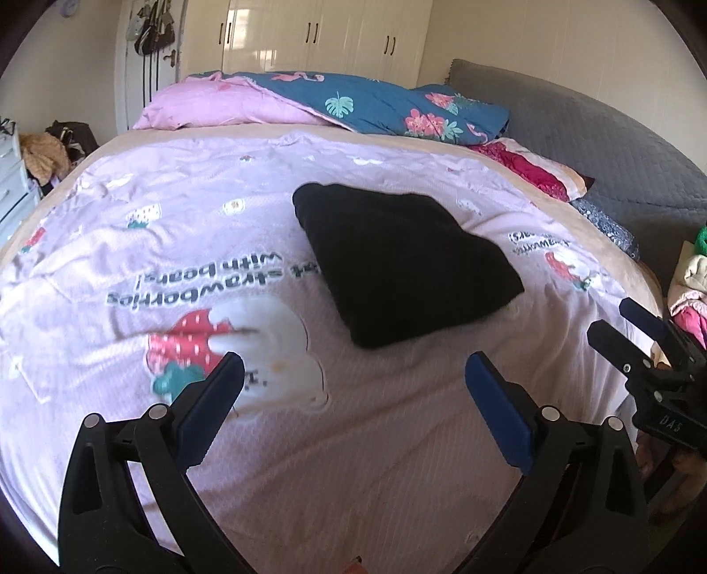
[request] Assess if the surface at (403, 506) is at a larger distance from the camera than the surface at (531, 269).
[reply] No
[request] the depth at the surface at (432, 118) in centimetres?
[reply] 98.9 centimeters
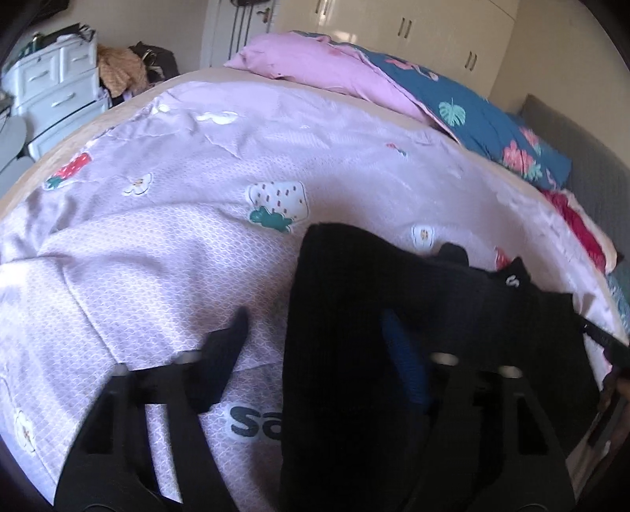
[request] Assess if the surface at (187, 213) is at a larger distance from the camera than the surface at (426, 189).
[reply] No
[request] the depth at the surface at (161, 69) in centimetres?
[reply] 114.3 centimeters
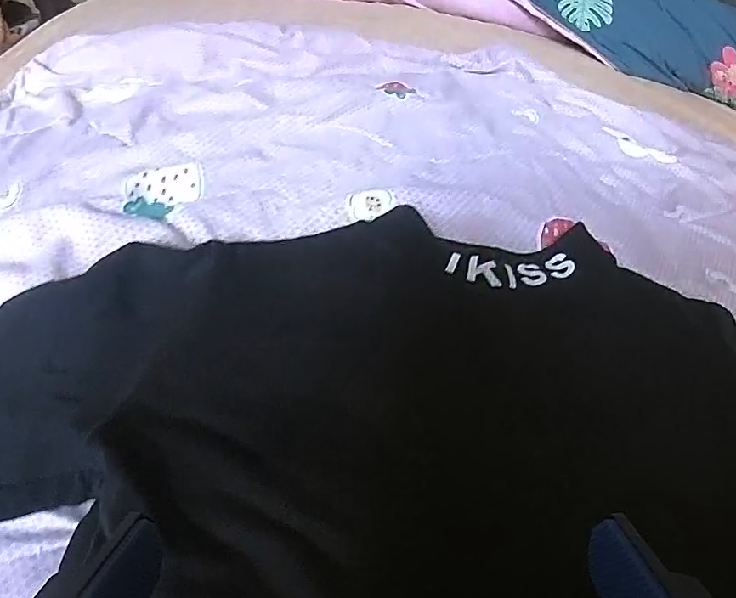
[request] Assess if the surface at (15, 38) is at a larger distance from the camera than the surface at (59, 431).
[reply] Yes
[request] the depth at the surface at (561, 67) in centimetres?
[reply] 77.0 centimeters
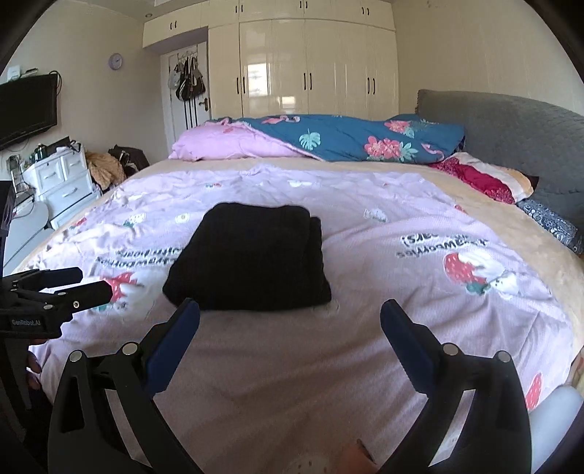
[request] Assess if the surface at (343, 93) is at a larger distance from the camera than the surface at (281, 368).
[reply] Yes
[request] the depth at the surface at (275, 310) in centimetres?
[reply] 25.0 centimeters
